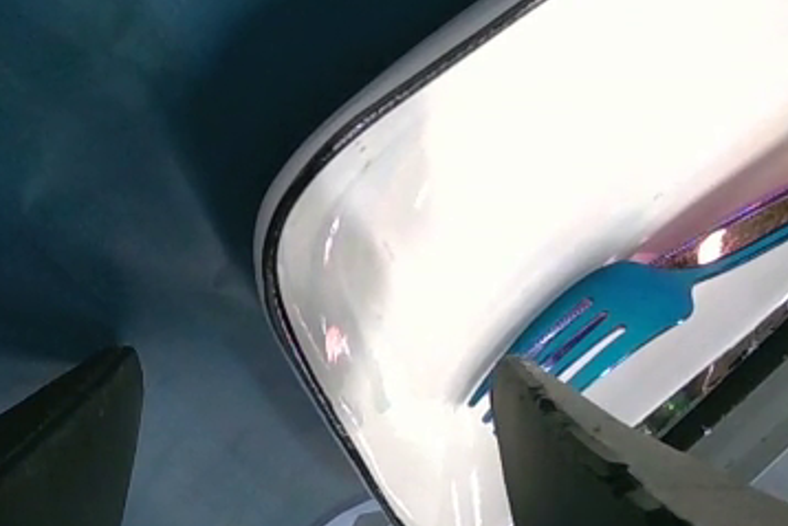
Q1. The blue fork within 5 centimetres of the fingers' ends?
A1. No

